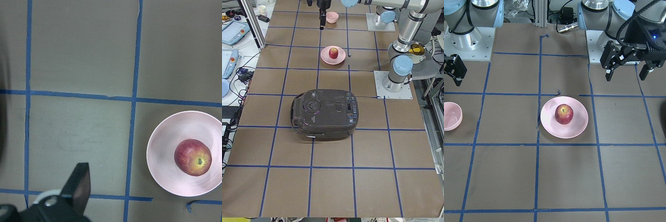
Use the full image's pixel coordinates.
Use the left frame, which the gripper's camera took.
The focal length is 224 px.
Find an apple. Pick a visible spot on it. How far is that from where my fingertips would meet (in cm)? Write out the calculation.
Where the fingertips would meet: pixel (156, 168), depth ≈ 15.9 cm
Apple: pixel (192, 158), depth ≈ 45.1 cm
Forward = object depth - fingertip depth = 45.1 - 15.9 = 29.2 cm
Right of the fingertips ≈ 9.4 cm
Down from the fingertips ≈ 5.1 cm
Distance = √(forward² + right² + down²) = √(29.2² + 9.4² + 5.1²) = 31.1 cm
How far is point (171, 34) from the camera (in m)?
0.495
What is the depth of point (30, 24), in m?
0.484
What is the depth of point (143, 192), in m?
0.535
